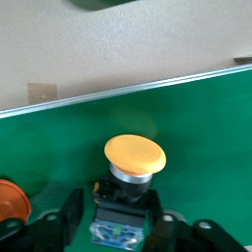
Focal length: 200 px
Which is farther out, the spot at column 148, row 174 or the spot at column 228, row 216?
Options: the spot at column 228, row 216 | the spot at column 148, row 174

the spot at column 228, row 216

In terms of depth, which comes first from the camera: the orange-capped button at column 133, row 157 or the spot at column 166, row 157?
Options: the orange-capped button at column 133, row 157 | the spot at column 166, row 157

the orange-capped button at column 133, row 157

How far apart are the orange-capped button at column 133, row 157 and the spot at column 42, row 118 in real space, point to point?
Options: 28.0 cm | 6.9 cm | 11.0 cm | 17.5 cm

6.9 cm

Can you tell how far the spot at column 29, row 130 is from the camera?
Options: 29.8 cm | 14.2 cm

14.2 cm

